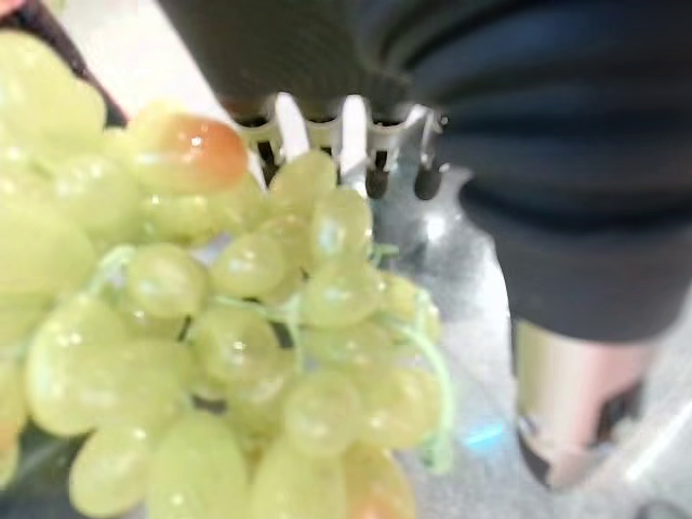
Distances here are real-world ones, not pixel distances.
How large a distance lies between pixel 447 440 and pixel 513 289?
6.0 centimetres

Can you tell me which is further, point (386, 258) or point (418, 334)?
point (386, 258)

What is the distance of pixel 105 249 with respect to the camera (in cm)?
9.2

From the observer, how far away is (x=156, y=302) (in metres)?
0.087

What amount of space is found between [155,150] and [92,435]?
0.077 meters

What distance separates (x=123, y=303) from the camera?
8.8cm

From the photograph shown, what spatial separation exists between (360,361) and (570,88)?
73 mm

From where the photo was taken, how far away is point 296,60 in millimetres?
71

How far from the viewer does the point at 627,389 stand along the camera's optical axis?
60mm

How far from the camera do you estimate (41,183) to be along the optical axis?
0.084m

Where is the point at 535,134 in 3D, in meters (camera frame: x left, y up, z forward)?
(-0.024, 0.019, 0.046)

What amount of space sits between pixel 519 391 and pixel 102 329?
10.0cm

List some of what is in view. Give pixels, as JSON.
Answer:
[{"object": "grapes", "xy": [239, 323]}]

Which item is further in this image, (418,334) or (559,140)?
(418,334)

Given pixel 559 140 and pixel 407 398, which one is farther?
pixel 407 398

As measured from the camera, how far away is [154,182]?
0.093 metres

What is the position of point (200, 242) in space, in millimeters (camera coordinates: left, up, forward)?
(45, 10, 98)

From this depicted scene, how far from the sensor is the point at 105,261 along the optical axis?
9.0 centimetres
